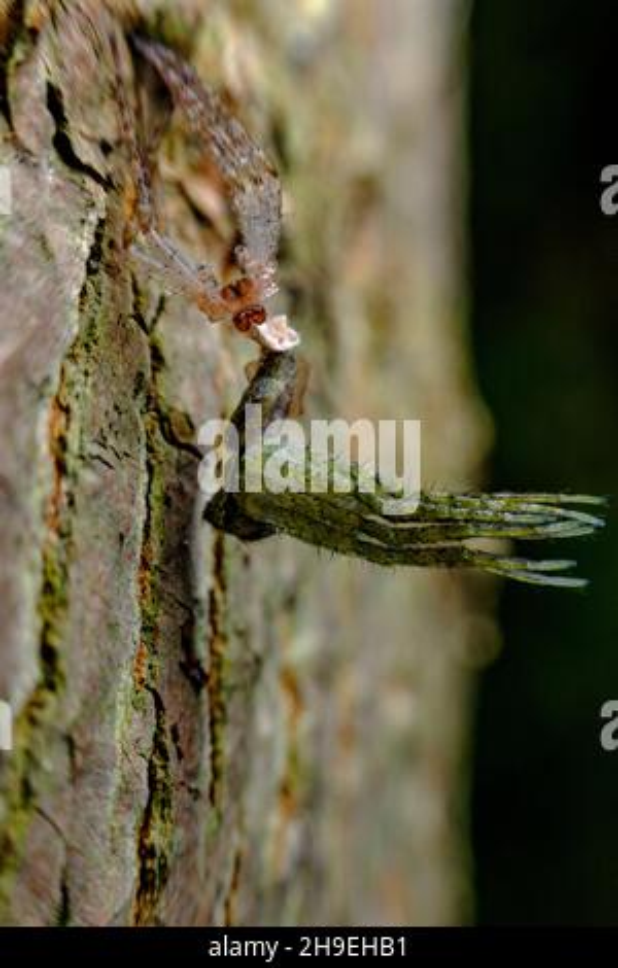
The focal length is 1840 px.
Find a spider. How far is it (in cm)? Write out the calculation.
Location: (242, 196)
Endpoints: (159, 44), (266, 349)
Size in pixels = √((266 - 159)² + (349 - 44)²) = 323 px
True size ≈ 1.0 cm
Distance = focal length · true size / size in pixels = 1840 · 1.0 / 323 = 5.7 cm
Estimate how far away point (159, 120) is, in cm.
6.0
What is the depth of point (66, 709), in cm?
4.8
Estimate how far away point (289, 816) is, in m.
0.07
